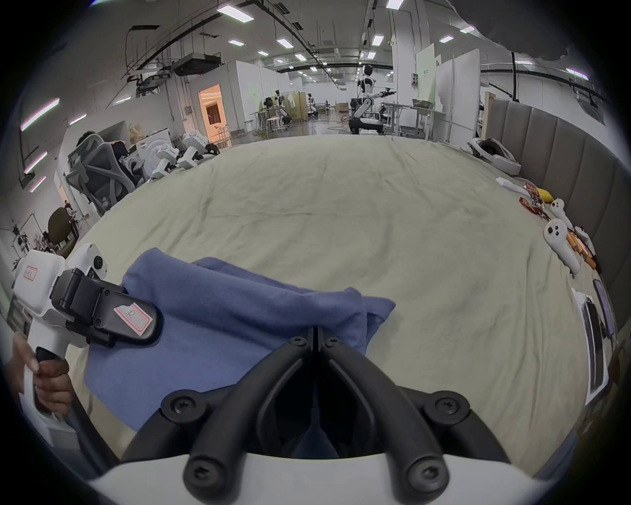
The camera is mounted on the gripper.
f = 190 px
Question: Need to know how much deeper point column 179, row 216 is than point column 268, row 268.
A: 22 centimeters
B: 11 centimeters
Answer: B

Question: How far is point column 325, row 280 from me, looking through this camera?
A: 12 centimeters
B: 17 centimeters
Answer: B

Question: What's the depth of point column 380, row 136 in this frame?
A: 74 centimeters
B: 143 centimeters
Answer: A

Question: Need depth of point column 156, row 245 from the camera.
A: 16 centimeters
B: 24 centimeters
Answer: B

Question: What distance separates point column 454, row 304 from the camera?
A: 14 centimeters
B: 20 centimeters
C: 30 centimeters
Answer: A

